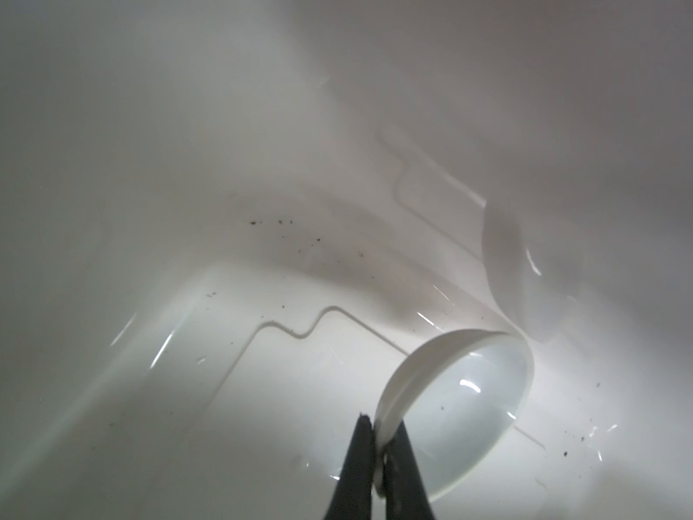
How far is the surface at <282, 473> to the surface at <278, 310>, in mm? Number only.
76

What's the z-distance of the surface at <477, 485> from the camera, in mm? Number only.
168

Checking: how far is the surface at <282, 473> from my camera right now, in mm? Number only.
142

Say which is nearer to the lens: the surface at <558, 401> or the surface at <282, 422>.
surface at <282, 422>

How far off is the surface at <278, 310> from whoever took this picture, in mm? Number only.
133

